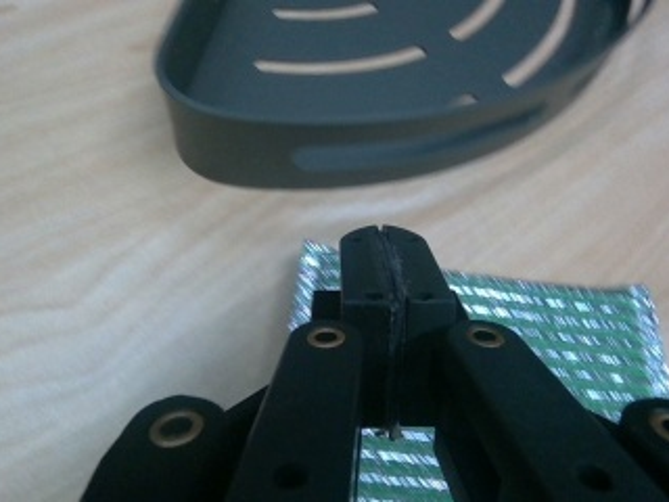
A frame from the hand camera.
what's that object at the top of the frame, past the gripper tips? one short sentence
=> It's a dark tray with curved slots in its base.
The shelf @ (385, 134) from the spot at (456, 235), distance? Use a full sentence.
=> Measured in 3D, the distance from the shelf @ (385, 134) to the spot at (456, 235) is 0.052 m.
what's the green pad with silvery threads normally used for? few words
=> Scrubbing dishes or surfaces
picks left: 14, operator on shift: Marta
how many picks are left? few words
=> 14 picks
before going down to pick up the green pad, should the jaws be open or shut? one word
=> Open
